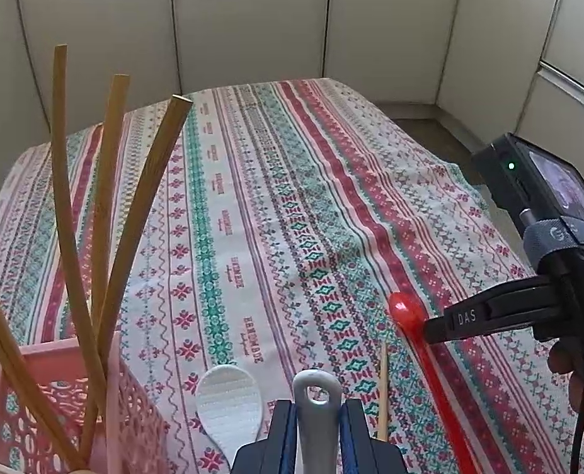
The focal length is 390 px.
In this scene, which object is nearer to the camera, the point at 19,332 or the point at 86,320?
the point at 86,320

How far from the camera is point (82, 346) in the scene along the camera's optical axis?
0.454 feet

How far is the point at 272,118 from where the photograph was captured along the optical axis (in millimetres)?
554

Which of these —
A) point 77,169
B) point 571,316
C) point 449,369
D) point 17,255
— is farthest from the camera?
point 77,169

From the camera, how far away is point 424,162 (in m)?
0.471

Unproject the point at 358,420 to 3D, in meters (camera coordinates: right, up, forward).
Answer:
(0.019, -0.053, 0.101)

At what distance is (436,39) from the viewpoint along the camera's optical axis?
1.050 m

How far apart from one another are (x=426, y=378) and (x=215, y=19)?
0.979m

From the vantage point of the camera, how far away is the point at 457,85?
1.085 metres

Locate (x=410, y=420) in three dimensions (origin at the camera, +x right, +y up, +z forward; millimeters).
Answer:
(81, -123, 234)

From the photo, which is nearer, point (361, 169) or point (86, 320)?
point (86, 320)

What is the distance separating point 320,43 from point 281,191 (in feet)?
2.551

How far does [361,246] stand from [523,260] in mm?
179

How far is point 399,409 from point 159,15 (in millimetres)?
1012

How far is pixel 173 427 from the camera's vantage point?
0.229 m

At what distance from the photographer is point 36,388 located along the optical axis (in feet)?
0.523

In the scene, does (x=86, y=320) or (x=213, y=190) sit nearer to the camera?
(x=86, y=320)

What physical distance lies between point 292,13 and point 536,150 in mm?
937

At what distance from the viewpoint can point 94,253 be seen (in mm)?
151

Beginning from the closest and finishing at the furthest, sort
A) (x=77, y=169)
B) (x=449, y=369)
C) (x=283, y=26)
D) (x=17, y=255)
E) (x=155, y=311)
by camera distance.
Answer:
(x=449, y=369) → (x=155, y=311) → (x=17, y=255) → (x=77, y=169) → (x=283, y=26)

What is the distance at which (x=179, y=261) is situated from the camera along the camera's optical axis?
0.348 meters

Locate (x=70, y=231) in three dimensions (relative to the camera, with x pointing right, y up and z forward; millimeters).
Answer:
(-77, 5, 121)

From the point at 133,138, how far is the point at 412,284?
0.431 metres
